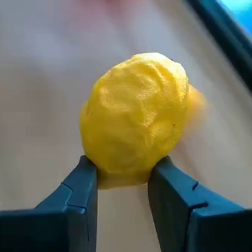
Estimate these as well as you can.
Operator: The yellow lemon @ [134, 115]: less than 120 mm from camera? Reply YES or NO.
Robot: YES
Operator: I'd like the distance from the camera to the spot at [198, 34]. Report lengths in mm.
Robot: 267 mm
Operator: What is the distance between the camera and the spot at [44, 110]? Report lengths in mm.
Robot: 210 mm
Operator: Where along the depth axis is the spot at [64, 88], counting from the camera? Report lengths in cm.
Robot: 22.2 cm
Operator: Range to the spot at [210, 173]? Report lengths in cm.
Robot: 19.7 cm
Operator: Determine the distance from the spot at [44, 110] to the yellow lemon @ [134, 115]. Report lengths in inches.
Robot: 5.7 in
